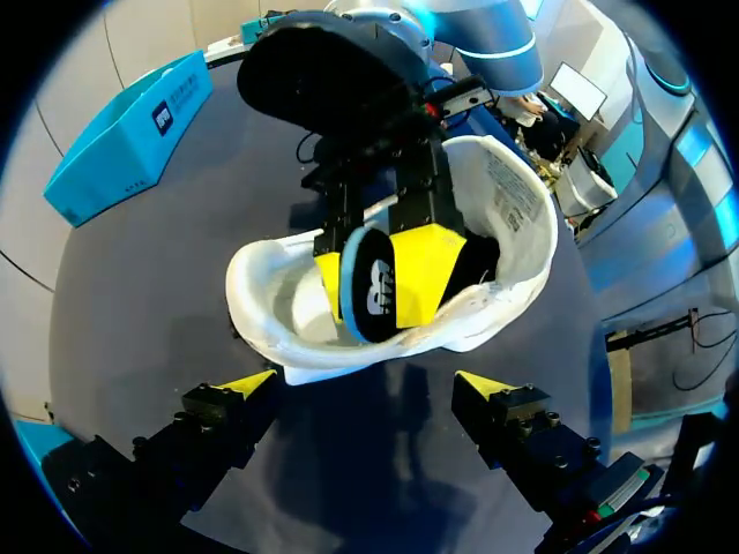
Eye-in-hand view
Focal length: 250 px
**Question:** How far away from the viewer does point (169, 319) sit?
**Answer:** About 0.190 metres from the camera.

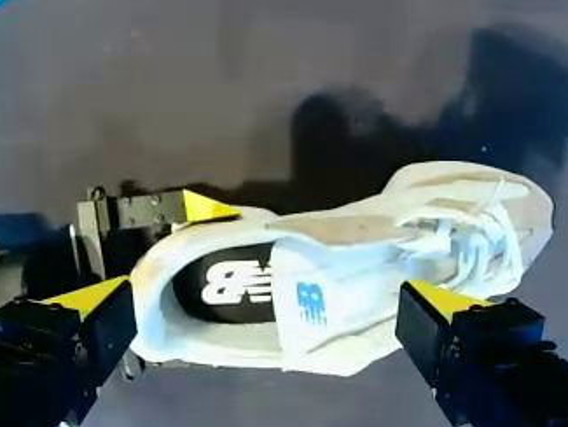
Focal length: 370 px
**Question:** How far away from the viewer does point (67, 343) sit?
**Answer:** About 0.070 metres from the camera.

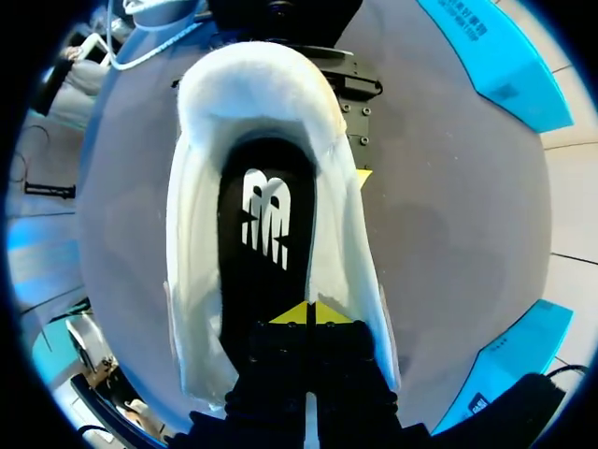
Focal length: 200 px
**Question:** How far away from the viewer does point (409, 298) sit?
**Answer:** About 0.169 metres from the camera.

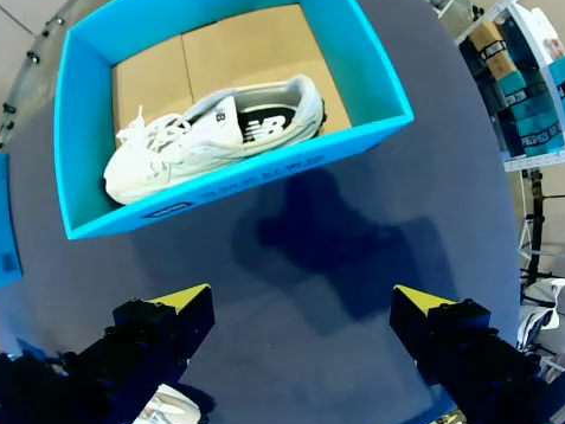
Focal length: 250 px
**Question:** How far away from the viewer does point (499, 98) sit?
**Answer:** About 0.796 metres from the camera.

